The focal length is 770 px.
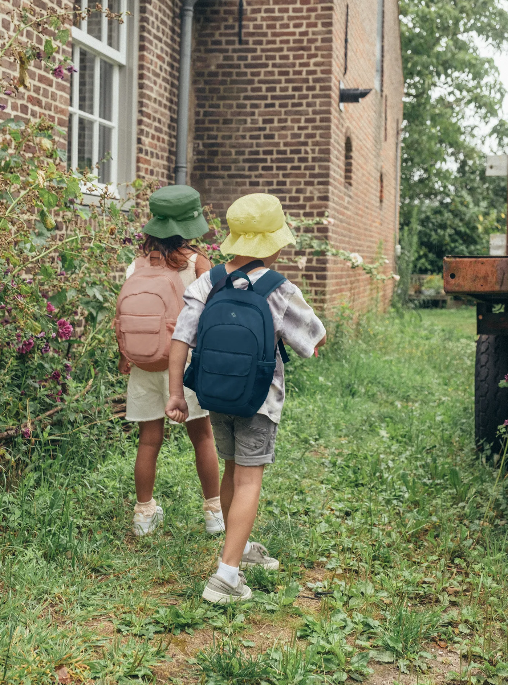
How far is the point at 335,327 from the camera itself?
325 inches

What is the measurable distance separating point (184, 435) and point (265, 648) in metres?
2.47

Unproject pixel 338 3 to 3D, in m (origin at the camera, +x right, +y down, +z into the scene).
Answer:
(0.93, -3.74, 8.50)

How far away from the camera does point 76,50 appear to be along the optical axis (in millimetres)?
6065

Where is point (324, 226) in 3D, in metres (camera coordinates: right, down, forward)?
(0.77, -1.26, 8.31)

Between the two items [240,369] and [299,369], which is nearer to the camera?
[240,369]

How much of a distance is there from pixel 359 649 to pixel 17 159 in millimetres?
2453

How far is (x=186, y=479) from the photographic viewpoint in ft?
13.4

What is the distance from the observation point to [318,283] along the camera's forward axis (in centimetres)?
832

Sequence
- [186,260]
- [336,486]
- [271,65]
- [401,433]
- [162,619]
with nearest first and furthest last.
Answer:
[162,619] → [186,260] → [336,486] → [401,433] → [271,65]

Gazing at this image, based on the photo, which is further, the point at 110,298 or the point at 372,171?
the point at 372,171

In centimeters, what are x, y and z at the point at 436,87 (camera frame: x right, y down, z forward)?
(553, -774, 2333)

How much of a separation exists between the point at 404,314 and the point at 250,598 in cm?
1141

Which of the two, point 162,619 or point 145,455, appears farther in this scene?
point 145,455

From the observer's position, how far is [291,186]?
834 cm

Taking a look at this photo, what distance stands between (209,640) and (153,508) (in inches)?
40.3

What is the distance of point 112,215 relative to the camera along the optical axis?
445 cm

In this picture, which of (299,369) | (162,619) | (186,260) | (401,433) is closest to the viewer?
(162,619)

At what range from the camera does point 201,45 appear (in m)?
8.37

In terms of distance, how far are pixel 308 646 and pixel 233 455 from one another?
2.58 feet

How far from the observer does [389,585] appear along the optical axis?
2967 millimetres

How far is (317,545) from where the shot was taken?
3381 millimetres

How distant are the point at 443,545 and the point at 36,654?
1.84 meters
